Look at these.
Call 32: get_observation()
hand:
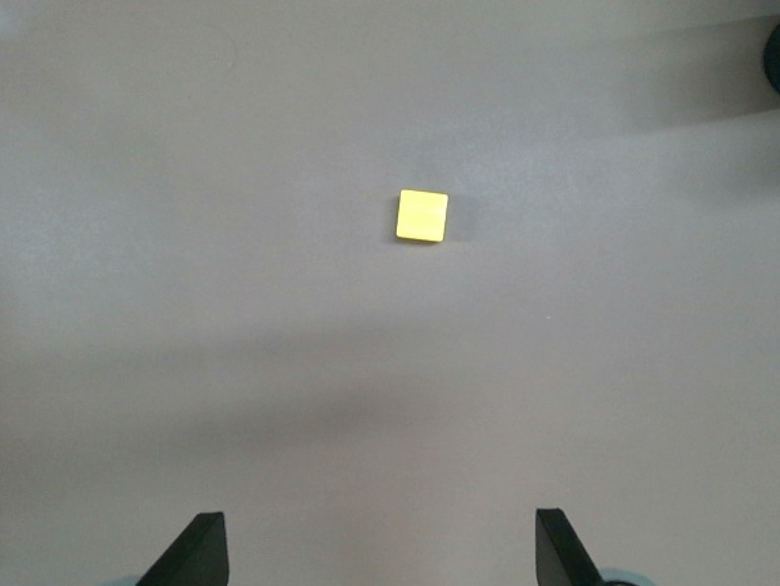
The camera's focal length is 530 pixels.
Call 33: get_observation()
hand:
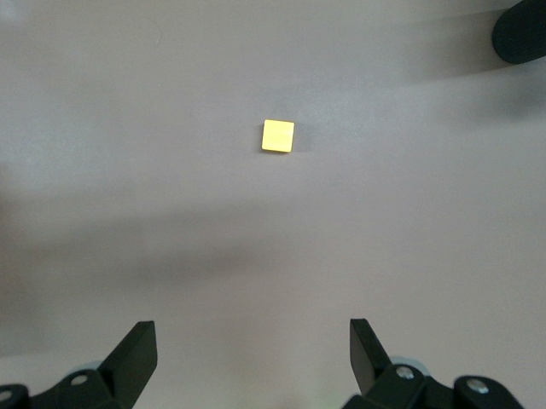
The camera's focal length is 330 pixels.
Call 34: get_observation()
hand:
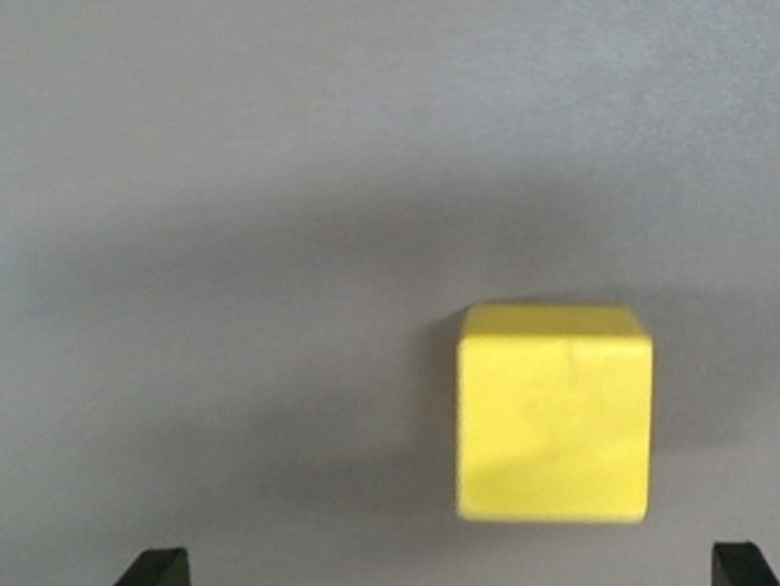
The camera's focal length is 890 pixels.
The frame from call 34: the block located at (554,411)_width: 0.050 meters.
